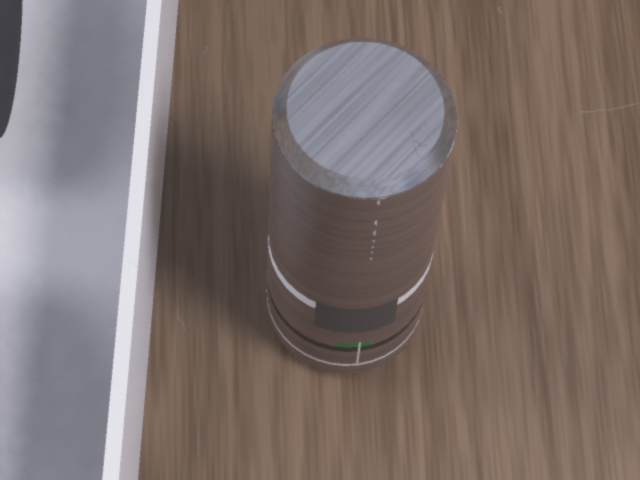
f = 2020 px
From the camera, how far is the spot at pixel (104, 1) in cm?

74.2 centimetres

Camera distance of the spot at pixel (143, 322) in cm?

65.1 centimetres

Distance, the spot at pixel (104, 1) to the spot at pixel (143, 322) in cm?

14.8 centimetres

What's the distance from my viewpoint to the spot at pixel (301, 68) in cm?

57.8 centimetres

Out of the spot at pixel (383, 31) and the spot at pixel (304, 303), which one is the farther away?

the spot at pixel (383, 31)

